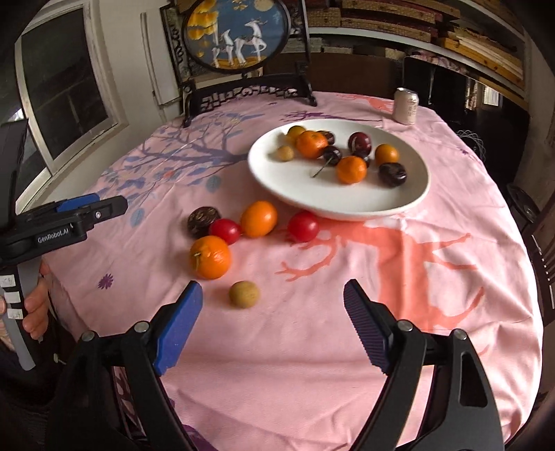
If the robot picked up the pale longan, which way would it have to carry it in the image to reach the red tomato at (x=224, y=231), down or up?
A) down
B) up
A
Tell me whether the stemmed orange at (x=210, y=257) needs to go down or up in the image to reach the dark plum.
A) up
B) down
A
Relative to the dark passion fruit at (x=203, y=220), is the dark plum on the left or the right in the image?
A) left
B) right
B
